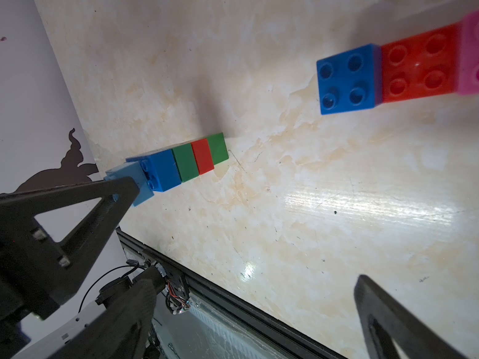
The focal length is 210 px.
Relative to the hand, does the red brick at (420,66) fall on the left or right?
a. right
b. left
a
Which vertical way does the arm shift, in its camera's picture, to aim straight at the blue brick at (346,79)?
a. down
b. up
b
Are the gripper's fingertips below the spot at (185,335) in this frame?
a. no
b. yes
a
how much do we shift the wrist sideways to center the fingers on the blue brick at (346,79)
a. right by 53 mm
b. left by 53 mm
a
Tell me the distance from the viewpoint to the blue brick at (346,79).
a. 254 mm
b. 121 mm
b
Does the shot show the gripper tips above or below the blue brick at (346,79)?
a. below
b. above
a
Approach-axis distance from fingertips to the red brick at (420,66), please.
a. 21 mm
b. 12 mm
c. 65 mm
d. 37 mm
c
